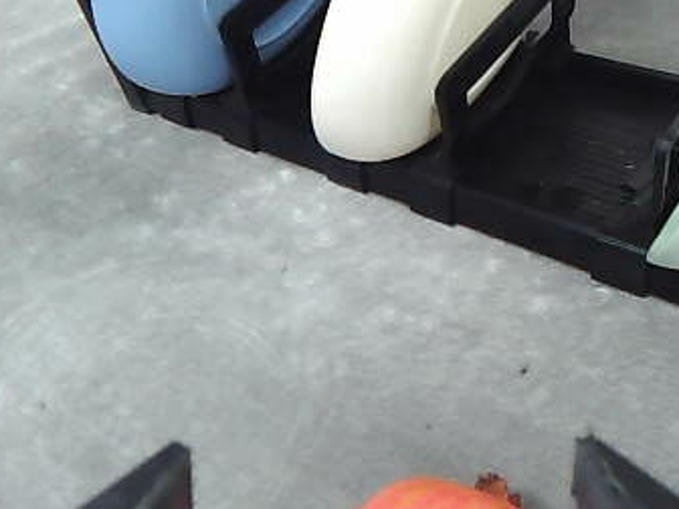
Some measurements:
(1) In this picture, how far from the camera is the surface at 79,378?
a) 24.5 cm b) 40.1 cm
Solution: b
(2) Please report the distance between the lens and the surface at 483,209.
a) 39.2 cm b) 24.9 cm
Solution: a
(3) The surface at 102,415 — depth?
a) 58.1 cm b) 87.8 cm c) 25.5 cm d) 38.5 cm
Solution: d
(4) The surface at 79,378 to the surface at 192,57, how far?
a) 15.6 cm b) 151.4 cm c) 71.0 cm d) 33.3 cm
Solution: a
